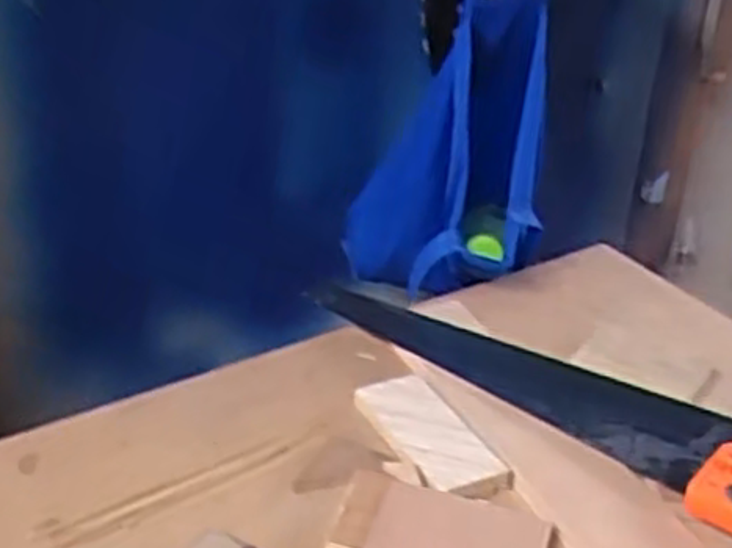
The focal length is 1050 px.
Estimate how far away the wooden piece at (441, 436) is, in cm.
83.1
